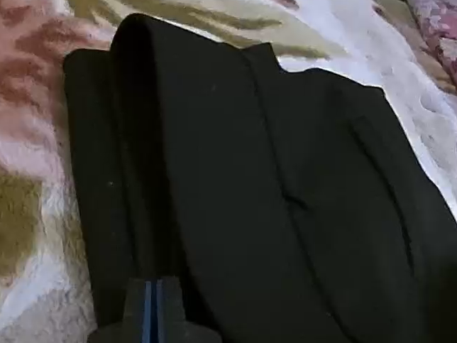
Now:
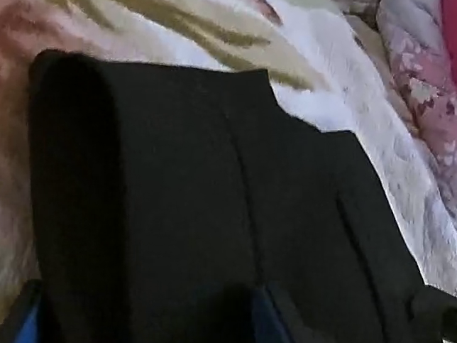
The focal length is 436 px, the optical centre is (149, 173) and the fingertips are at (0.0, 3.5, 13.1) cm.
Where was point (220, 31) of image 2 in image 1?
[232, 20]
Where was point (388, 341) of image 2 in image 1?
[413, 268]
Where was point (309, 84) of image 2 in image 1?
[323, 54]
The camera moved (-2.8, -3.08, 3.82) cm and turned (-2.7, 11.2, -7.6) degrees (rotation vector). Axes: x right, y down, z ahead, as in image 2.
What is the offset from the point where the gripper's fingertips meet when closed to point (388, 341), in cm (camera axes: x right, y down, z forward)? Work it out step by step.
Match in image 1: (413, 268)
Lens distortion: too large to triangulate
Depth by eye ≈ 14.8 cm
Right of the camera ≈ 9.7 cm
Down from the camera ≈ 6.8 cm
Offset = (right, down, depth) - fingertips = (9.7, 6.8, 14.8) - (0.0, 3.5, 13.1) = (9.7, 3.3, 1.7) cm
If I closed now, would that point be between the fingertips? no
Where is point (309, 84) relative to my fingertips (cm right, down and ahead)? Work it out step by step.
Match in image 1: (323, 54)
Lens distortion: too large to triangulate
Depth by eye ≈ 28.9 cm
Right of the camera ≈ 11.3 cm
Down from the camera ≈ -6.2 cm
Offset = (right, down, depth) - fingertips = (11.3, -6.2, 28.9) - (0.0, 3.5, 13.1) = (11.3, -9.7, 15.8) cm
If I closed now, would that point be between the fingertips? no
